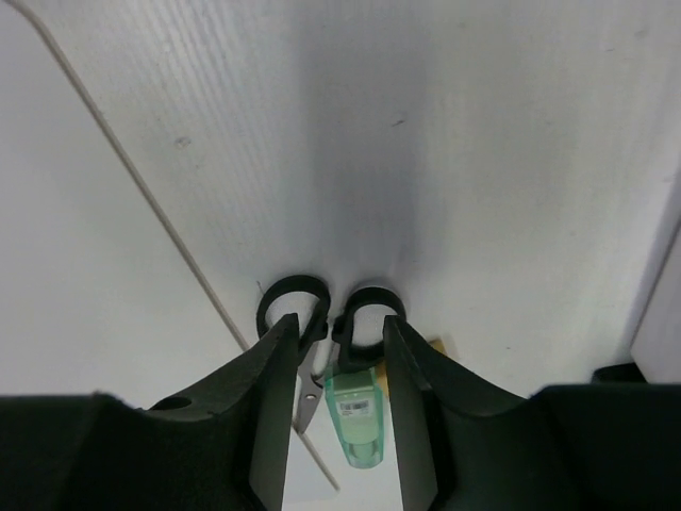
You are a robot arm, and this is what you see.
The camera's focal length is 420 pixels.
Straight-line distance, the point at (68, 235) to the point at (144, 86)? (in cm) A rough figure will do. Say it as you would aloud.
Answer: Six centimetres
Straight-line distance, the point at (613, 75) to the point at (346, 418)? (in cm) A rough figure will do. Say it as you would aloud.
Answer: Seventeen centimetres
Straight-line distance, the point at (475, 259) to the point at (165, 185)? (in cm) A rough figure will do. Say it as you would aloud.
Answer: Eleven centimetres
Is the point at (475, 259) farther from the camera than the point at (144, 86), or is it the other way around?
Answer: The point at (475, 259)
Find the depth of the point at (186, 91). (in cm) A rough figure will do. Say it as you would aloud.
Answer: Eleven centimetres
